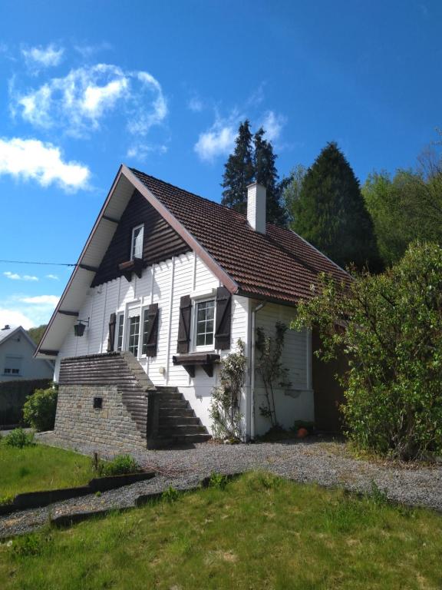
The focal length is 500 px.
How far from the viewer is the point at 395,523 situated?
5062 millimetres

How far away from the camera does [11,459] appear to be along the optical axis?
10.2 metres

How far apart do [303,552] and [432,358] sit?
14.5ft

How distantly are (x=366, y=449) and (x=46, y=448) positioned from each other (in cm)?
742

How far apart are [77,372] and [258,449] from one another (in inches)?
269

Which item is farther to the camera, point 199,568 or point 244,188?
point 244,188

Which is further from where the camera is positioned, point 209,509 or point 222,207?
point 222,207

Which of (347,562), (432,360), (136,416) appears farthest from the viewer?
(136,416)

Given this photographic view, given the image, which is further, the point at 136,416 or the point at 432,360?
the point at 136,416

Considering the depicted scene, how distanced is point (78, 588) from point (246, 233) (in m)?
13.0

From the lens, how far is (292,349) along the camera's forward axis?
12.9m

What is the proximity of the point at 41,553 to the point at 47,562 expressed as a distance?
0.22m

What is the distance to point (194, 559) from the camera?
4.80m

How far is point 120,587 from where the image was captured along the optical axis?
447cm

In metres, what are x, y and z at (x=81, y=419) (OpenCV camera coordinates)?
(-3.82, 3.39, 13.80)

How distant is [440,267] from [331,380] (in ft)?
18.7

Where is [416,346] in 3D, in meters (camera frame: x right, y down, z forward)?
(3.17, 0.84, 8.17)

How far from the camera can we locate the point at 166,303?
14.9m

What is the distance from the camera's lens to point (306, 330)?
1334 centimetres

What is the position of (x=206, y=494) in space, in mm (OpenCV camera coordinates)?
(-182, 2548, 6449)

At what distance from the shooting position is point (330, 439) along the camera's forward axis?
11.1 m

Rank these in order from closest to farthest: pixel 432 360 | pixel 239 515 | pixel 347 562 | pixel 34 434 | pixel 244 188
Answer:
pixel 347 562, pixel 239 515, pixel 432 360, pixel 34 434, pixel 244 188

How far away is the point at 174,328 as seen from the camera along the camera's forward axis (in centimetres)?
1439
